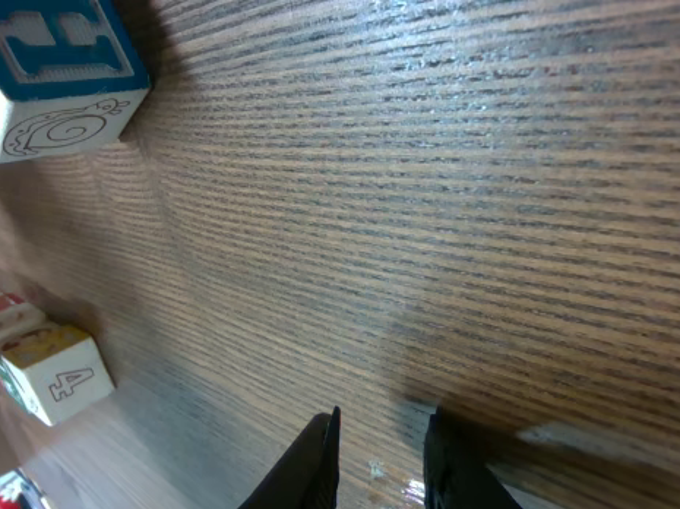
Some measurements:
To bring the tool in line with the teal-topped cube at <40, 66>, nudge it left.
The axial distance from the jaws to the teal-topped cube at <40, 66> is 0.028 metres.
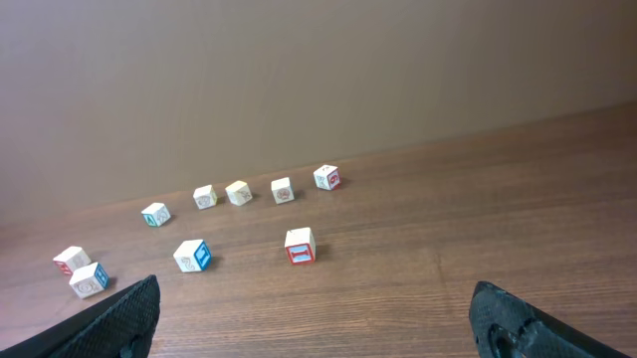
To bring the tool in line with the red-faced cube at <300, 247>, nudge it left.
The axial distance from the jaws to the blue-faced cube at <191, 256> is 0.256 metres.
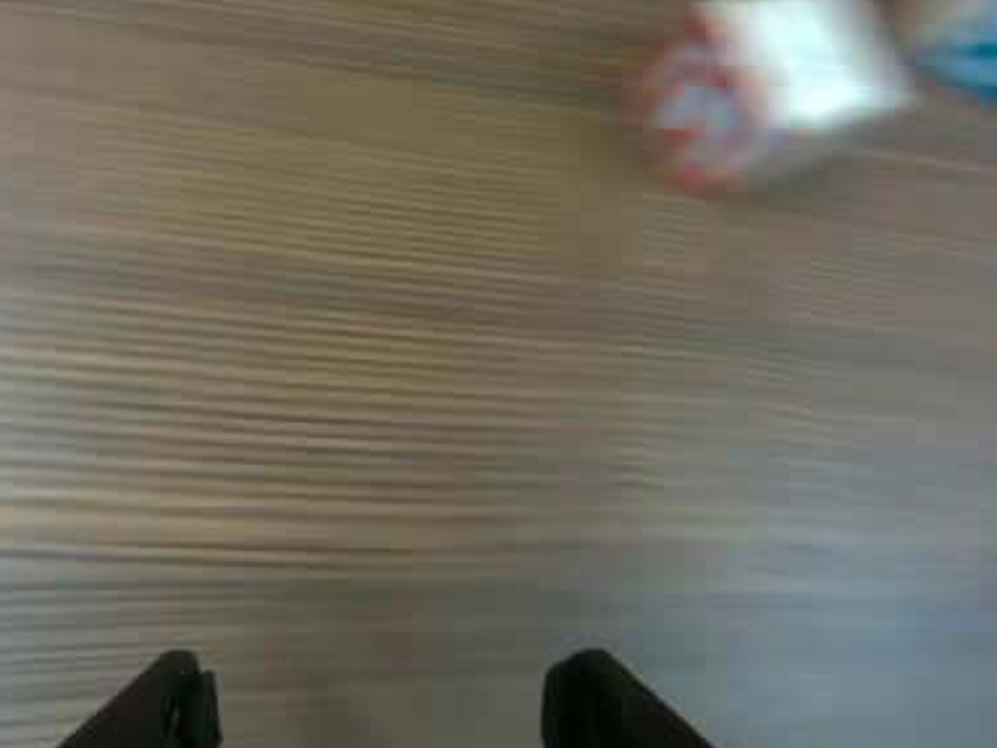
To bring the tool in line with the red-printed cube at <759, 80>, nudge it right.
The axial distance from the jaws to the red-printed cube at <759, 80> is 0.108 metres.
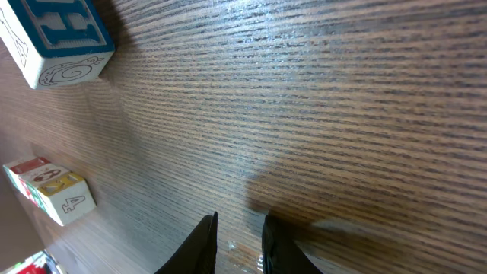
To bring the tool in line with the yellow-and-red cube at <49, 189>, nudge it left.
The axial distance from the jaws to the yellow-and-red cube at <49, 189> is 0.093 metres.
